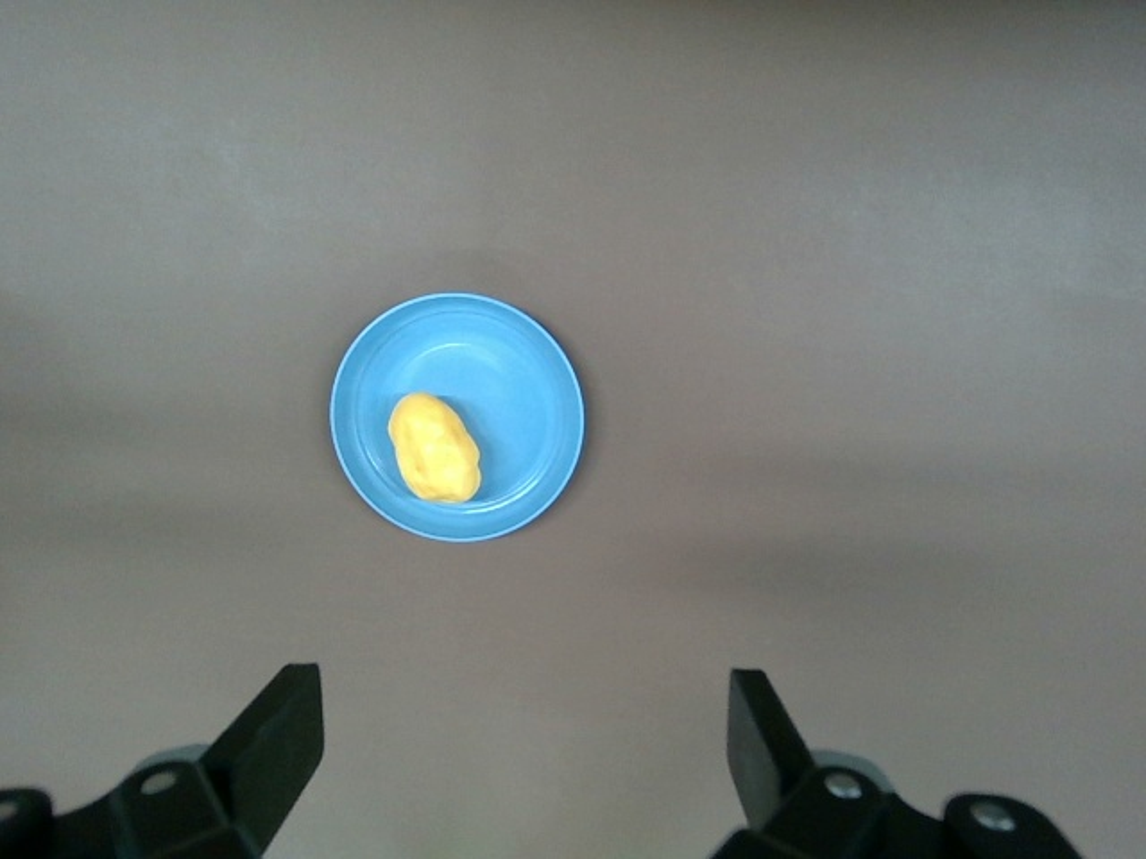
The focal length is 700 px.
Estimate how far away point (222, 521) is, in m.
0.58
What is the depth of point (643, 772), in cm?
61.7
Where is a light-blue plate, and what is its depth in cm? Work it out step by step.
Position in the image: (459, 348)
Edge pixels: (343, 360), (570, 473)
Apparent size = √((570 - 343)² + (473 - 360)²) = 254 px
True size ≈ 19.8 cm
Distance = focal length × true size / apparent size = 700 × 19.8 / 254 = 54.6 cm
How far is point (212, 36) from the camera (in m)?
0.51
